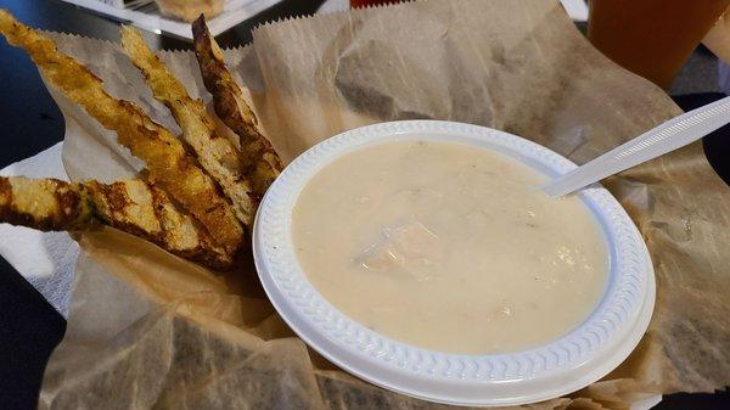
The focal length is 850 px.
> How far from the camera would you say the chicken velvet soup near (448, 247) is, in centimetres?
approx. 30.6 cm
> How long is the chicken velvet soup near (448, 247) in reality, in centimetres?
approx. 11.5 cm
